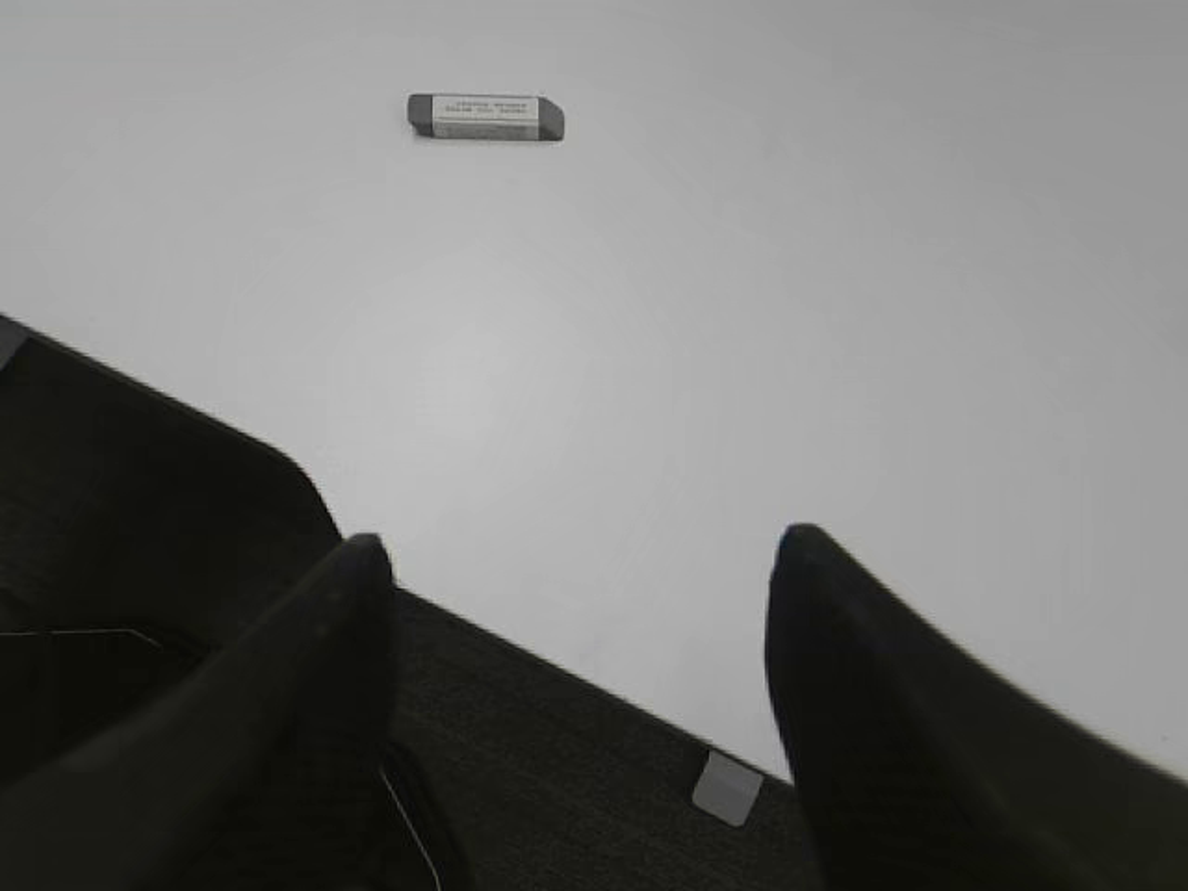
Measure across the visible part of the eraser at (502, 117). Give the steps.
True size ≈ 6.4 cm
Edges: (407, 116), (562, 119)
Size in the image = √((562 - 407)² + (119 - 116)²) = 155 px
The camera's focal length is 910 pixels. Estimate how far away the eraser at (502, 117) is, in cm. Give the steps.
Depth = focal length × true size / size in the image = 910 × 6.4 / 155 = 37.6 cm
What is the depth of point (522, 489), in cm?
32.8
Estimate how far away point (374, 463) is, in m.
0.329
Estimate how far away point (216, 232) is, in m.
0.359
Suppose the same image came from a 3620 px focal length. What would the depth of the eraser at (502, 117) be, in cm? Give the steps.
Depth = focal length × true size / size in the image = 3620 × 6.4 / 155 = 149.5 cm
